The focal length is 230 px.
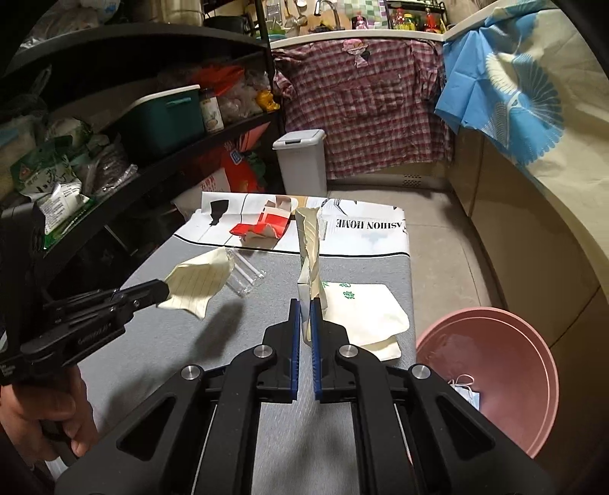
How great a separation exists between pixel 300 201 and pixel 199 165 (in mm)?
466

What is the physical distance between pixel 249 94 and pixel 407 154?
2.565 feet

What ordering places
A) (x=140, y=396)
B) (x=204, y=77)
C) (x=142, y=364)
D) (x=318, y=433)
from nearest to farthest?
1. (x=318, y=433)
2. (x=140, y=396)
3. (x=142, y=364)
4. (x=204, y=77)

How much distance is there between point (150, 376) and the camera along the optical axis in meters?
0.205

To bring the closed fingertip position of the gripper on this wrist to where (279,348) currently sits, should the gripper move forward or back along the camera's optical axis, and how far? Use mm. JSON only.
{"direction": "back", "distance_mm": 47}

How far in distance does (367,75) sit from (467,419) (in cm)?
112.0

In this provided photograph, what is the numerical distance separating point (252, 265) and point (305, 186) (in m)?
0.731

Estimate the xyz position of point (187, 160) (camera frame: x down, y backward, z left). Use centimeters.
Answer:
(-22.4, -50.6, 29.2)

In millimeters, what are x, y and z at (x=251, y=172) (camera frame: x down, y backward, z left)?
(-325, -931, 222)

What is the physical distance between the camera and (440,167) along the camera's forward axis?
0.955 metres

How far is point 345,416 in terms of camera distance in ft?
0.526

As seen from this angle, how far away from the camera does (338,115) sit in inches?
37.12

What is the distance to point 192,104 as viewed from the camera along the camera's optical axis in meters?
0.506

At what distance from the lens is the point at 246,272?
0.333 m

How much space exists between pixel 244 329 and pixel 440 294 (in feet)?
1.941

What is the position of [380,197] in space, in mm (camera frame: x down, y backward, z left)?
(-258, -1089, -373)

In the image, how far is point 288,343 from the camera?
0.085m

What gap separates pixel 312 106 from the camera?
0.945 metres

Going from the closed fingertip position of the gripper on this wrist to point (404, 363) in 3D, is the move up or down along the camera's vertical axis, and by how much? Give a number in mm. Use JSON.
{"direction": "down", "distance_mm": 69}

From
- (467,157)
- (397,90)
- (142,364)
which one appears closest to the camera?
(142,364)

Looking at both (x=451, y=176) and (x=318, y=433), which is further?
(x=451, y=176)

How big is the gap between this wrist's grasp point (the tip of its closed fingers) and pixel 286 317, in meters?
0.142

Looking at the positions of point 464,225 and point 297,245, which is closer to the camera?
point 297,245

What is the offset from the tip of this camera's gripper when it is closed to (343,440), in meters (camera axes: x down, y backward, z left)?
(0.120, -0.014, -0.031)

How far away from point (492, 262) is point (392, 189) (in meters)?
0.721

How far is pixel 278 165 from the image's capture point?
1.142 metres

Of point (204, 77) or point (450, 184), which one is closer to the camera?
point (204, 77)
